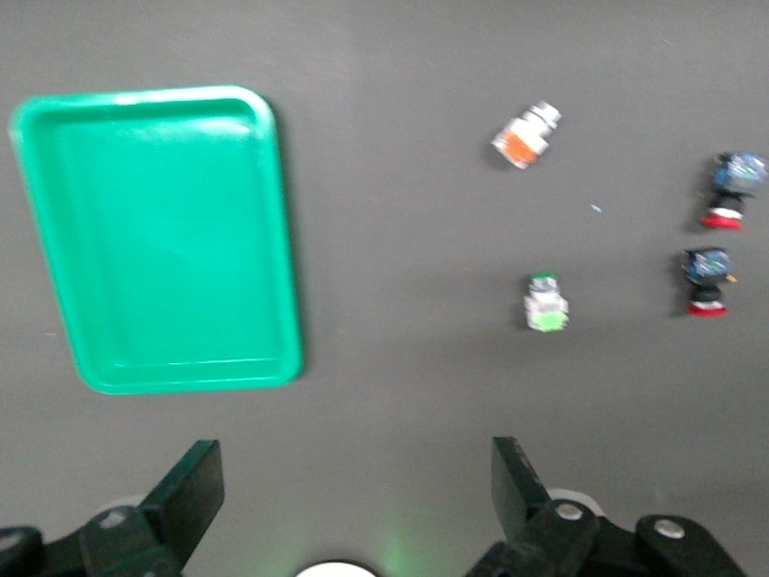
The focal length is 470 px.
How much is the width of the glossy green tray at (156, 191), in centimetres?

The physical width of the glossy green tray at (156, 191) comes out to 27.1 centimetres.

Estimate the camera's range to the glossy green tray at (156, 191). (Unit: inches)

The glossy green tray at (156, 191) appears at a camera distance of 20.2 inches.

